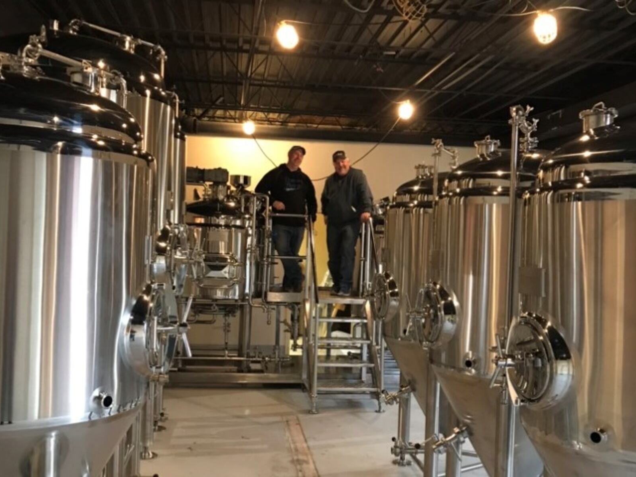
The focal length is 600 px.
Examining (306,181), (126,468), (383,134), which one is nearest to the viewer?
(126,468)

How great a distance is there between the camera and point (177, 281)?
320 cm

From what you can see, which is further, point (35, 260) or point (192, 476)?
point (192, 476)

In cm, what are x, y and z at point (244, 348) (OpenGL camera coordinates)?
(-80, -120, -654)

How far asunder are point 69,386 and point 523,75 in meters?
6.89

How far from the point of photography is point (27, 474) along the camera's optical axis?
4.90ft

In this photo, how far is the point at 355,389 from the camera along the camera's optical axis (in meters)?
5.34

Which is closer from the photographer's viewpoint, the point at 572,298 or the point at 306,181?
the point at 572,298

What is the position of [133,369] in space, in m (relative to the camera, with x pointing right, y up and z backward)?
(-0.53, -0.37, -1.72)

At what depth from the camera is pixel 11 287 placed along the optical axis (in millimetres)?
1421

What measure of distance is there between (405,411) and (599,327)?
2.69 meters

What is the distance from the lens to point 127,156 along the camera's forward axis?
1.68 m

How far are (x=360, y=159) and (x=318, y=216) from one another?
109 centimetres

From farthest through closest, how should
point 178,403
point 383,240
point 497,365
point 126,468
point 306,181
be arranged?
point 306,181 > point 178,403 > point 383,240 > point 126,468 > point 497,365

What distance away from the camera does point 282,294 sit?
6.13m

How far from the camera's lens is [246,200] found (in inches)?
242

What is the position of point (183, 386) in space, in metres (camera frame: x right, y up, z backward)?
(-1.34, -1.48, -6.03)

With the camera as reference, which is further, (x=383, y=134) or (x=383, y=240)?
(x=383, y=134)

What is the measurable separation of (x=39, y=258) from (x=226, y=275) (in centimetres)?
424

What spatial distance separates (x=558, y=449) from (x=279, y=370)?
5080mm

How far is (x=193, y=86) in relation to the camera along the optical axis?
8619 mm

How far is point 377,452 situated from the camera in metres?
4.28

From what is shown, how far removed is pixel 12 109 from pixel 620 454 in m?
1.68
